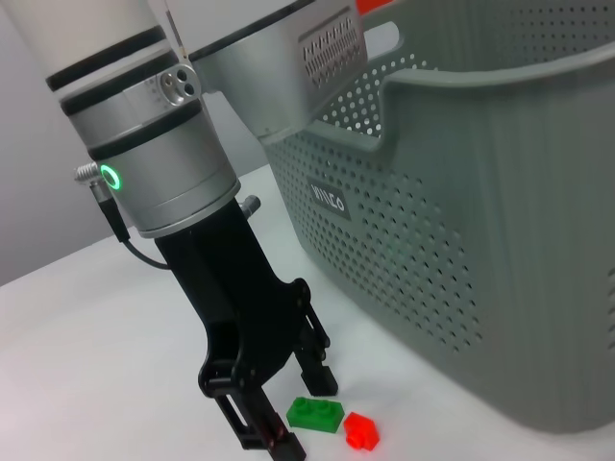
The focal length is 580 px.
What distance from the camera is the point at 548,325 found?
25.2cm

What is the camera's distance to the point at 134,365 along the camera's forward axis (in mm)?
464

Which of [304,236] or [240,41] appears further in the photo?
[304,236]

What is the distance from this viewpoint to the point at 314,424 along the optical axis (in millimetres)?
347

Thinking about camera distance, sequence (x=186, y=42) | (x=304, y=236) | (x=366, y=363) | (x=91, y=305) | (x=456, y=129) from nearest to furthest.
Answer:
(x=456, y=129) < (x=366, y=363) < (x=304, y=236) < (x=91, y=305) < (x=186, y=42)

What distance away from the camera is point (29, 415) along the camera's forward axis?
44.8 centimetres

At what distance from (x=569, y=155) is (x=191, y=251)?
161 mm

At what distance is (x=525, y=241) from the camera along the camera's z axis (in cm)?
23.3

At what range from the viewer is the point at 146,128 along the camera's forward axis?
242mm

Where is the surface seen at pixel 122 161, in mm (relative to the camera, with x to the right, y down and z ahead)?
(-81, -30, 248)

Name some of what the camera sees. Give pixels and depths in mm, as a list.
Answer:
- green block (315,414): 349 mm

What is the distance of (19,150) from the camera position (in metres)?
0.750

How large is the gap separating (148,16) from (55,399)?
333mm

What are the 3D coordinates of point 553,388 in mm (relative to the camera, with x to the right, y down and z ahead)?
(112, 72, 272)

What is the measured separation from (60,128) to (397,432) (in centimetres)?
61.6

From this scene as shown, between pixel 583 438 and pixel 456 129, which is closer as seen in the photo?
pixel 456 129

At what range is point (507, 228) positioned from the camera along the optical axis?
23.3 cm

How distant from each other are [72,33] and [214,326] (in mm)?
145
